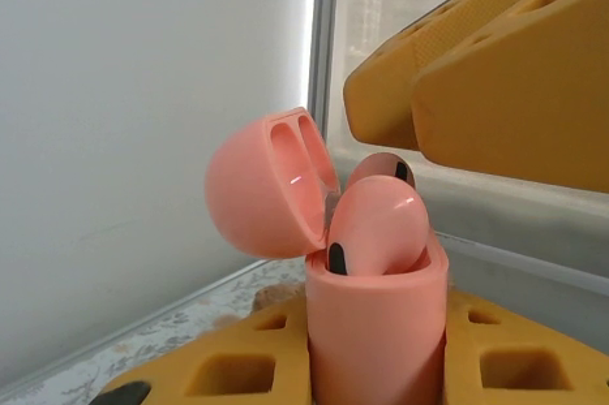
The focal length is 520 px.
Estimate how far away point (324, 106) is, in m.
0.96
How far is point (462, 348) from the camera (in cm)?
7.3
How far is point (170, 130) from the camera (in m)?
0.75
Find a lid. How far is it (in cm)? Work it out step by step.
Pixel: (271, 177)
Endpoints: (247, 126), (296, 255)
Span in the image = sqrt((296 - 247)**2 + (255 - 126)**2) = 138 px
True span ~ 2.3 cm
Depth = focal length * true span / span in the image = 520 * 2.3 / 138 = 8.7 cm
